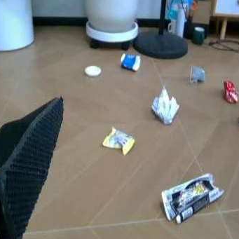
<question>real length of the yellow wrapper located at (118, 140)?</question>
<answer>11.4 cm.</answer>
<question>How far does the white lid located at (93, 71) lie from the point of view of this shot?</question>
<answer>133.4 cm.</answer>
<question>Pick the farther one: the red can located at (231, 91) or the yellow wrapper located at (118, 140).</question>
<answer>The red can.</answer>
